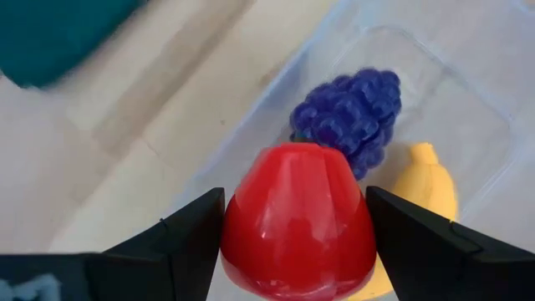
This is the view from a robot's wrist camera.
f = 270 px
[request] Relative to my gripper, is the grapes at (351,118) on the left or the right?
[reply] For alignment with the grapes at (351,118), the direction of travel is right.
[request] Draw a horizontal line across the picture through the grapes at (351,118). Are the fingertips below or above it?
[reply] In the picture, the fingertips are below the grapes at (351,118).
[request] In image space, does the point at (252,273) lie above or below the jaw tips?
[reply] In the image, the point at (252,273) is below the jaw tips.
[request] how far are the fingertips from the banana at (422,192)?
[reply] Measured from the fingertips, the banana at (422,192) is 70 mm away.
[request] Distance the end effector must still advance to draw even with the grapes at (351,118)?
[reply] In the pointing direction, the distance still to close between the jaws and the grapes at (351,118) is 23 mm.
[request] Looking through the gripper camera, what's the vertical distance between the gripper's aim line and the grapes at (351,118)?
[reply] Seen from the wrist camera, the grapes at (351,118) sit off the gripper axis vertically, at 27 mm up.
